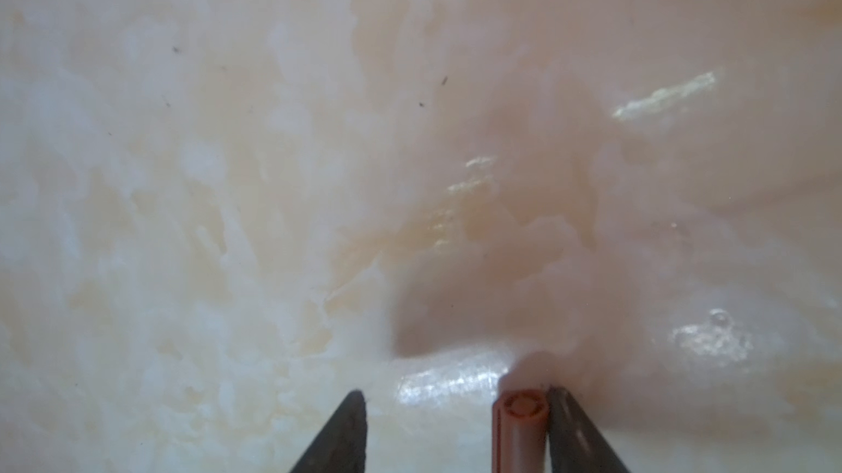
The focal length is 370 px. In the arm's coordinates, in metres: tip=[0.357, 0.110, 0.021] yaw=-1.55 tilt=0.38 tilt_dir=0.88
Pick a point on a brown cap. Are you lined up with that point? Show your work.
Brown cap: at (521, 408)
Where the gripper would land: (461, 382)
Error right in the image ≈ 0.018 m
Error up in the image ≈ 0.000 m
Image right, in the arm's axes = (cos(yaw), sin(yaw)) = (cos(-1.55), sin(-1.55)) = (0.021, -1.000)
Image up, in the arm's axes = (-sin(yaw), cos(yaw)) = (1.000, 0.021)
Move = error right * image right + error up * image up = 0.018 * (0.021, -1.000) + 0.000 * (1.000, 0.021) = (0.000, -0.018) m
Goal = tip + move = (0.357, 0.110) + (0.000, -0.018) = (0.357, 0.092) m
Length of the move = sqrt(0.000^2 + (-0.018)^2) = 0.018 m
Lined up (within 0.02 m)? 0.018 < 0.02, so yes
